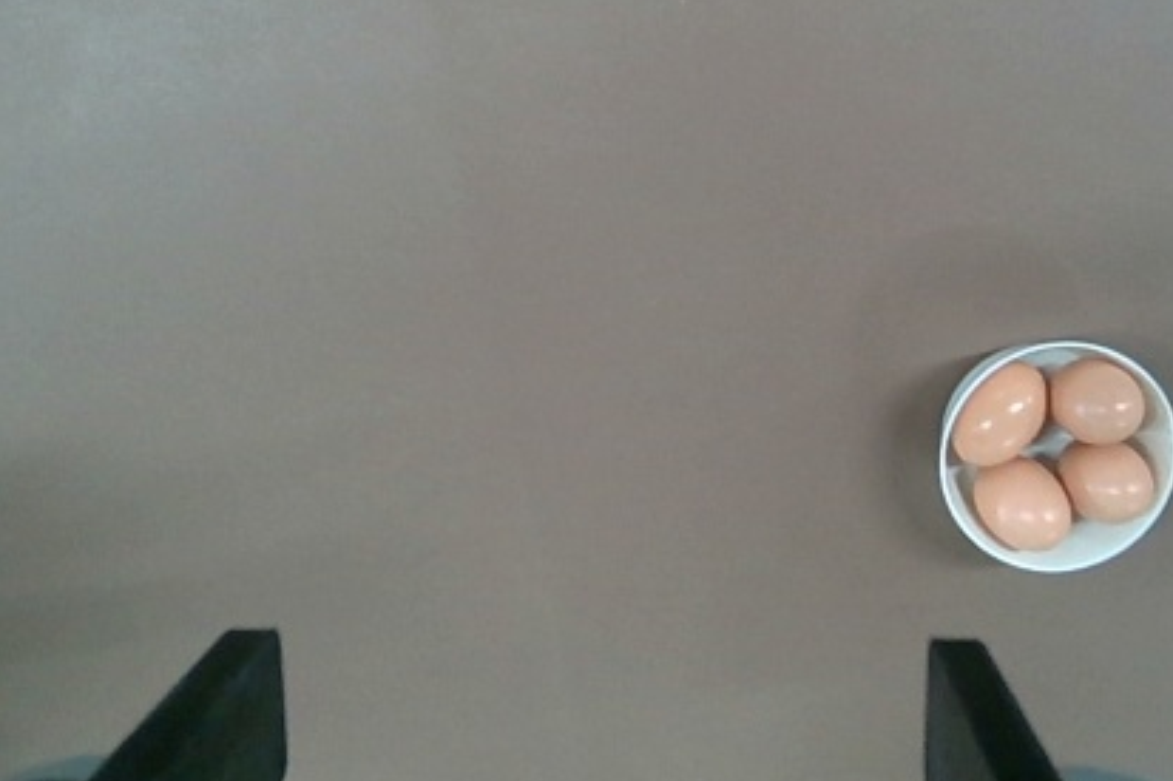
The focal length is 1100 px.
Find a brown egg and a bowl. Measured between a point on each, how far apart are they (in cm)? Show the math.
Brown egg: pixel (998, 424), depth ≈ 54.1 cm
Bowl: pixel (1092, 541), depth ≈ 55.6 cm
Difference across the image ≈ 8.1 cm
Depth difference = 55.6 − 54.1 = 1.5 cm
Distance = √(difference across the image² + depth difference²) = √(8.1² + 1.5²) = 8.2 cm
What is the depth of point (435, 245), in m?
0.57
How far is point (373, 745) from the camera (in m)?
0.61
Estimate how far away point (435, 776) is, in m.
0.62
